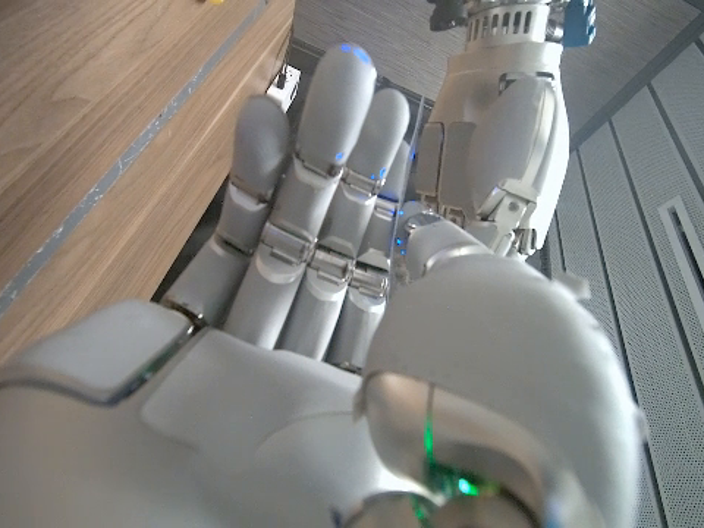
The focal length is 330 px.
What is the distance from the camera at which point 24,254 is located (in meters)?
0.257

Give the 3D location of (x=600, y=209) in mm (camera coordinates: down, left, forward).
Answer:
(-236, -1161, 1628)

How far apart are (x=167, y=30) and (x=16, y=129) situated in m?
0.200

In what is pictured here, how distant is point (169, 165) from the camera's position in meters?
0.451

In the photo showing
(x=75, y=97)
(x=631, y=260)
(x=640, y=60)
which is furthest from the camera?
(x=640, y=60)

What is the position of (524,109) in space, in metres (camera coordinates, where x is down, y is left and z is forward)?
(-0.068, -0.081, 0.164)

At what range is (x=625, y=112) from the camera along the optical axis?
171.2 cm

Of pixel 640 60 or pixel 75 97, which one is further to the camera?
pixel 640 60

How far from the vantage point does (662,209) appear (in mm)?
1388

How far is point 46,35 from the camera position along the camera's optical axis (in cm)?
22.0

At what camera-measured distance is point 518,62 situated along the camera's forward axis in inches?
7.07

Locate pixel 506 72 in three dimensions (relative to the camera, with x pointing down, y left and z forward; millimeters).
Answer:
(-93, -81, 182)

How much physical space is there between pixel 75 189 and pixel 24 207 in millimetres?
53

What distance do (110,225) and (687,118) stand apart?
2011mm

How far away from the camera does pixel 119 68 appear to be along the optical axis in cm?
29.7

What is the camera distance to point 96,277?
14.40 inches

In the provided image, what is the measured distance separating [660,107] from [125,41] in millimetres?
2056

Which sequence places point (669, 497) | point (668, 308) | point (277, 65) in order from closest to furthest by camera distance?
point (277, 65) < point (669, 497) < point (668, 308)

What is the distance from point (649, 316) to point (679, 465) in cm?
46.5

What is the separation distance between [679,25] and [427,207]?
81.66 inches

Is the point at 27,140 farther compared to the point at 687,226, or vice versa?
the point at 687,226

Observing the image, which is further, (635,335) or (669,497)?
(635,335)

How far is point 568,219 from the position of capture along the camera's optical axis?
1.783 metres
